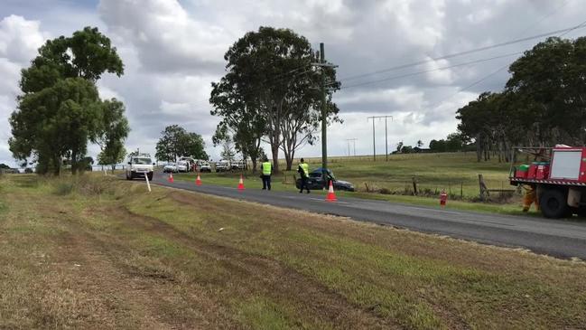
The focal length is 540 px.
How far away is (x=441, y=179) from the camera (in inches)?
2039

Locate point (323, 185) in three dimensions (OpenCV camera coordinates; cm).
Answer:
(196, 133, 3422)

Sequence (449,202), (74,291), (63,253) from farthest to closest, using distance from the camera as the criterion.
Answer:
(449,202), (63,253), (74,291)

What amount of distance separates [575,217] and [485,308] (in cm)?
1613

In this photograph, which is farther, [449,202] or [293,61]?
[293,61]

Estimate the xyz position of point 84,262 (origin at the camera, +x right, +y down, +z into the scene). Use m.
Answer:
(-3.47, 1.62, 8.91)

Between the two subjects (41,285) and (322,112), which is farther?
(322,112)

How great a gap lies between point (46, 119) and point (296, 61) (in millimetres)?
26229

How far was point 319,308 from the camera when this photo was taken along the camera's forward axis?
19.7ft

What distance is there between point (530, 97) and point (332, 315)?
165 ft

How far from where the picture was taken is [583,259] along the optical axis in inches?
351

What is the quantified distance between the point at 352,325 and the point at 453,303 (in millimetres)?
1263

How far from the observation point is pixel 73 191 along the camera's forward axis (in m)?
26.4

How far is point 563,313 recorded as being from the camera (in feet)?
18.3

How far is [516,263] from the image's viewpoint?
7.76 m

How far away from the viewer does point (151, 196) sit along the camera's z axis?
858 inches

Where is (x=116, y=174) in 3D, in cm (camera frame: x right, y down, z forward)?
(-1789, 100, 5416)

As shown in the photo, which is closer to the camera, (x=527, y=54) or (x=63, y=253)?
(x=63, y=253)

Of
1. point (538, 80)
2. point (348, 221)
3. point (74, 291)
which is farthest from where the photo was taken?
point (538, 80)

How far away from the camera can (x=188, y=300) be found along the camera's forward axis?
6555mm

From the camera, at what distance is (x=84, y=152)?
38.1 m

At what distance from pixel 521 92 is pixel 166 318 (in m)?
52.2

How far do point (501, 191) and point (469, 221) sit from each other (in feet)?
42.9
